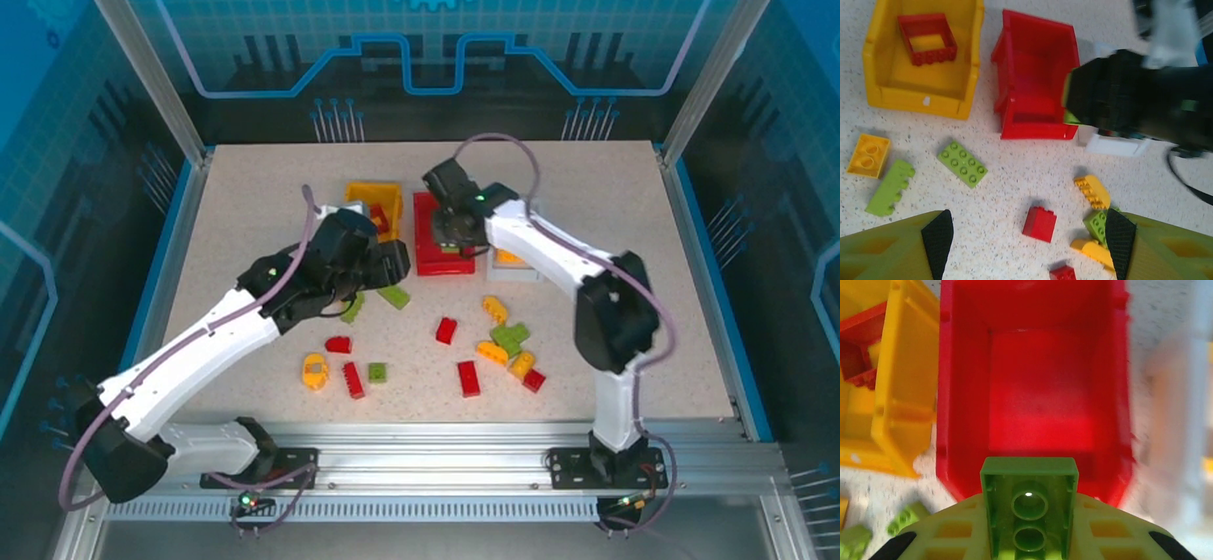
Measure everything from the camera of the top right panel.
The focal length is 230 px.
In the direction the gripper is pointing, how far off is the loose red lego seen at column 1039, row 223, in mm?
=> 156
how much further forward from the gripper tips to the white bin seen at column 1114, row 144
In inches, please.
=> 10.6
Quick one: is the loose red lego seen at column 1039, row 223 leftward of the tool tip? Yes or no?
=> no
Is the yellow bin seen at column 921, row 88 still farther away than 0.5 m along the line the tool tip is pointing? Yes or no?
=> no
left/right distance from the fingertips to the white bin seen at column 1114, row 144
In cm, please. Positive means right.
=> +14.1
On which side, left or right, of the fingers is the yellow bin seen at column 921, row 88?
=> left
